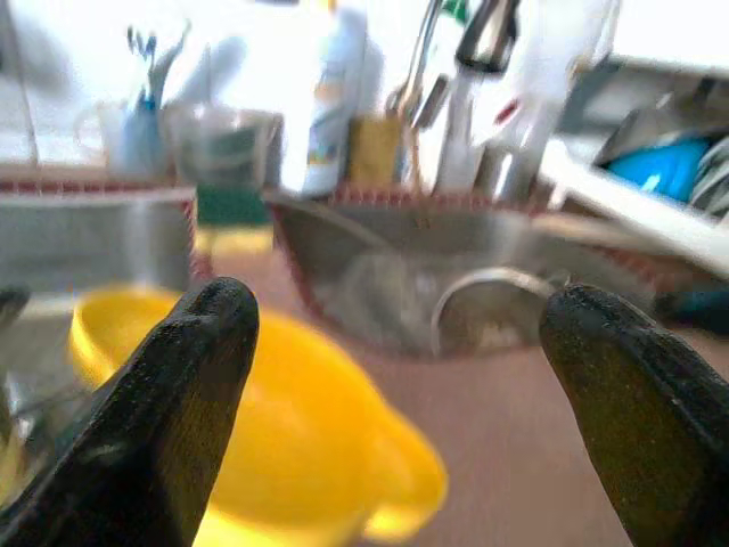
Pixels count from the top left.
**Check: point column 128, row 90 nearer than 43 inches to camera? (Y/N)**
Y

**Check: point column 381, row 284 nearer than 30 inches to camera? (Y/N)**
Y

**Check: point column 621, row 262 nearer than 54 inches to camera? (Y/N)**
Y

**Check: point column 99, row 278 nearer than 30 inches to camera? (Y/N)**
Y

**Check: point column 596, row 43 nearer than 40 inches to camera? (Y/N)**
Y

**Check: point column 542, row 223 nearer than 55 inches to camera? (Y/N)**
Y

